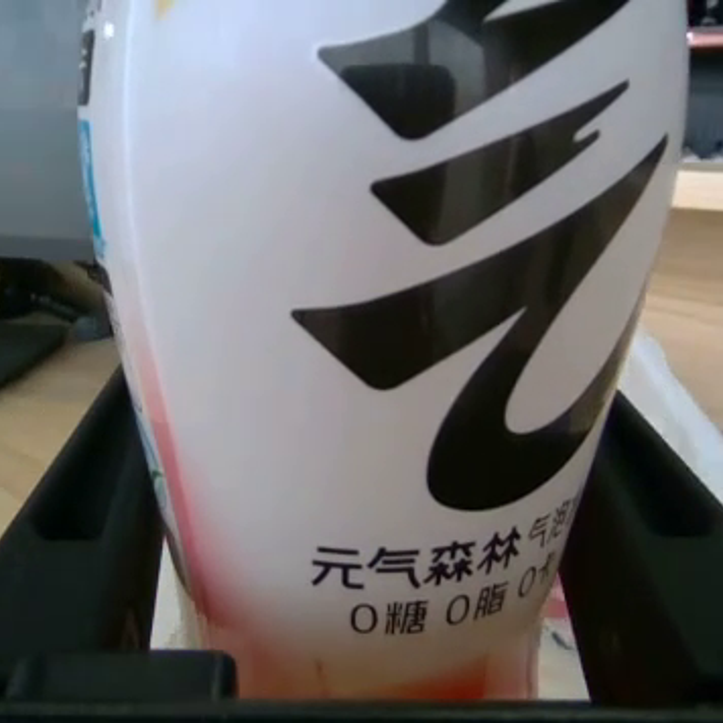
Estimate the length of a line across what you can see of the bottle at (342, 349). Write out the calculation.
Actual size: about 5.6 cm
Edges: (118, 349), (628, 349)
Apparent size = 628 - 118 = 510 px
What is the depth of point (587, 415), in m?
0.07
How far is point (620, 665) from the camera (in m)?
0.08
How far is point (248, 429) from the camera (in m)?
0.07
